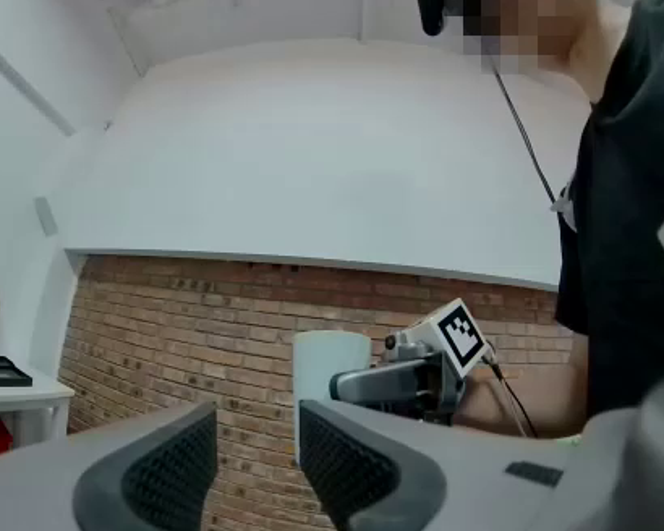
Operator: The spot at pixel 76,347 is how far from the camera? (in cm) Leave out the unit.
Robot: 73.0
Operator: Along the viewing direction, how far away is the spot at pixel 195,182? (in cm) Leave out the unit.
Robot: 93.2
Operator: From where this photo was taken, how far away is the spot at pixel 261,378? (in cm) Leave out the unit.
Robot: 80.7
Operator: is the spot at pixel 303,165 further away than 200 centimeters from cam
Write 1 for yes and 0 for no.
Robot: 0
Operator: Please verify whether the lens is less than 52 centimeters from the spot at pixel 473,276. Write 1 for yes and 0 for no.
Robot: 0
